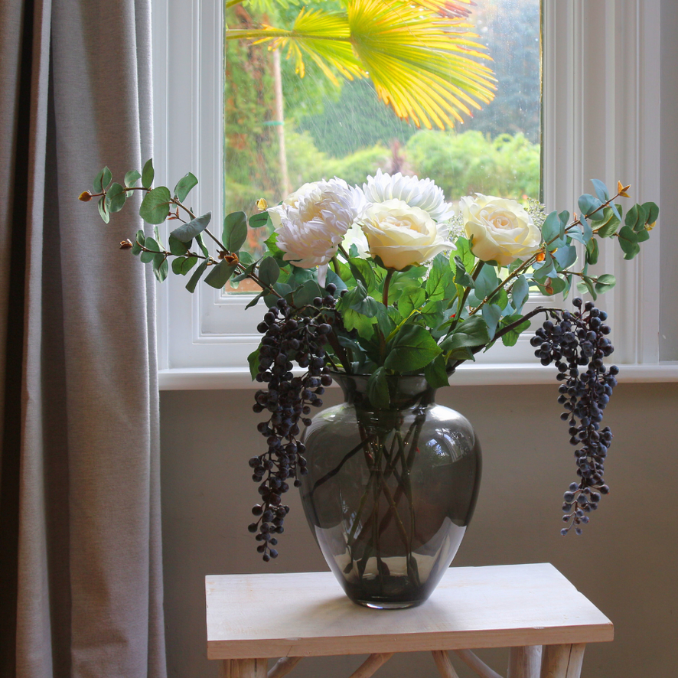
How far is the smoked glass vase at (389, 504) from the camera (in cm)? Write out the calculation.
Endpoints: (392, 375), (392, 608)
Real size ≈ 28.8 cm
Size in the image = 608 - 375 = 233 px
Focal length ≈ 690 px
Distance from the camera = focal length * real size / size in the image = 690 * 28.8 / 233 = 85.3 cm
